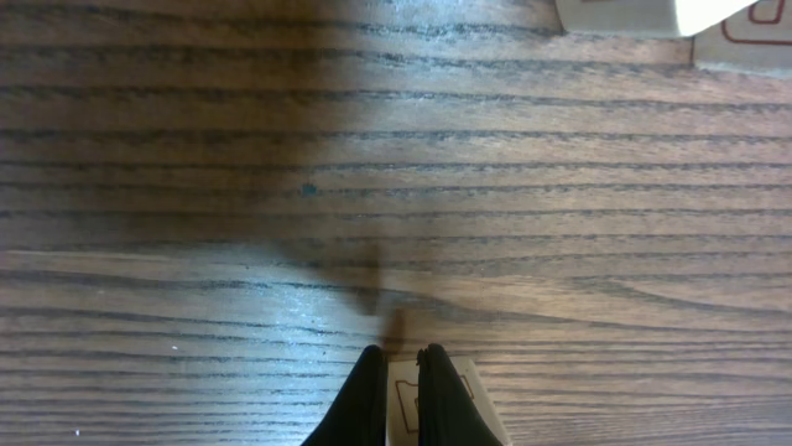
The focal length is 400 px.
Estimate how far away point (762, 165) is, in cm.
10.9
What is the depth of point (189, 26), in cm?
7.0
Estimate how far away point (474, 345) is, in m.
0.118
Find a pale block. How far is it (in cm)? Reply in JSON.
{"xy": [661, 19], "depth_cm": 5.8}
